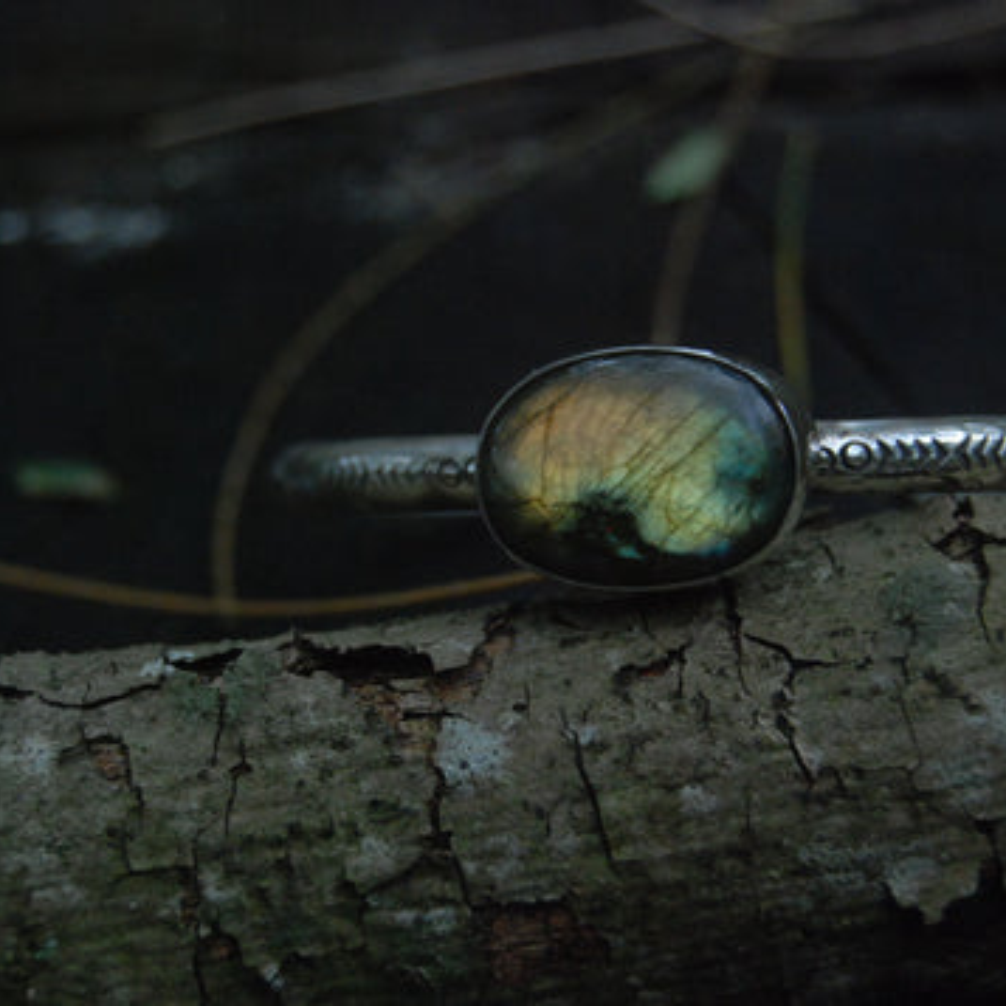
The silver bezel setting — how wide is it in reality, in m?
0.022 m
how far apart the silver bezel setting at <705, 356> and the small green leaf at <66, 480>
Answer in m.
0.067 m
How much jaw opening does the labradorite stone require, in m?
0.021 m
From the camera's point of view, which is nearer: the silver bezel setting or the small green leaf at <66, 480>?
the silver bezel setting
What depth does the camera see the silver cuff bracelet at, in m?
0.117 m
